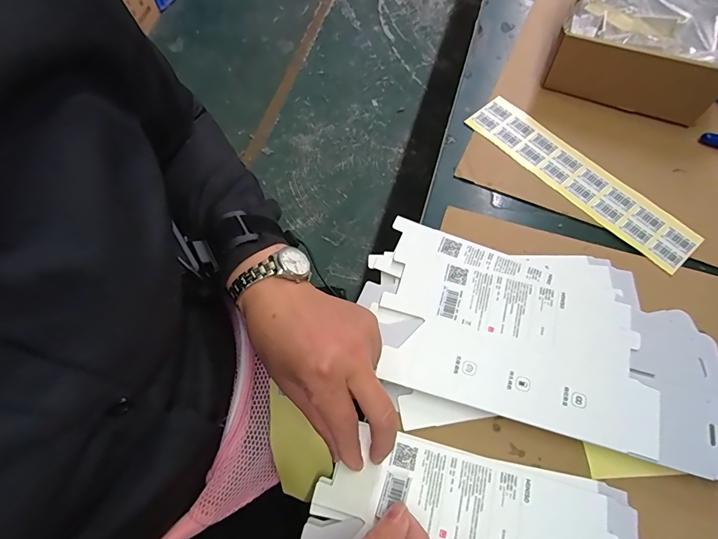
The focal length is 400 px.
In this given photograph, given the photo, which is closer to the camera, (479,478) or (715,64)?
(479,478)

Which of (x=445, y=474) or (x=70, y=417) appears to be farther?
(x=445, y=474)

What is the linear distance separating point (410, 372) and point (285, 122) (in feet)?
4.43

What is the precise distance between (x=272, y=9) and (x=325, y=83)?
0.54 metres

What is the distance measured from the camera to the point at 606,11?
1.463 ft

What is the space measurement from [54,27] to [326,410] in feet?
0.77

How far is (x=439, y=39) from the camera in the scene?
1.66m

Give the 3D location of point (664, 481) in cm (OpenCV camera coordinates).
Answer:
(22.7, 15.7, 28.7)

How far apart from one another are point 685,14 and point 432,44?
1385 mm

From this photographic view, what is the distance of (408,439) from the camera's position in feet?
1.00

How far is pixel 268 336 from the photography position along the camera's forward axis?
27.6 cm

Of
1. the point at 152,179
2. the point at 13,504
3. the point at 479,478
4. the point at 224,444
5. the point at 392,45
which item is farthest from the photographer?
the point at 392,45

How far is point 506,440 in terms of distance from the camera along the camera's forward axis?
0.31m

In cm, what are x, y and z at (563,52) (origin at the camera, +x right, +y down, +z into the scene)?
(22.6, -24.0, 43.5)

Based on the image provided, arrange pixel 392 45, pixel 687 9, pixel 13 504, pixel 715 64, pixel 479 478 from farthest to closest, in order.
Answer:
pixel 392 45, pixel 687 9, pixel 715 64, pixel 479 478, pixel 13 504

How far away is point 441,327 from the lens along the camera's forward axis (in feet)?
1.09

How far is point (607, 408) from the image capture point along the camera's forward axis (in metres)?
0.30

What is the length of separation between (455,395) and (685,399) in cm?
17.6

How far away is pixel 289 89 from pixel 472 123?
131.6 cm

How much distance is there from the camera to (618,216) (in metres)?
0.39

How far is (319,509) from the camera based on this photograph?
0.942 ft

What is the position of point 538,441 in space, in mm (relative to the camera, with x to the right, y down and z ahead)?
(142, 136, 307)
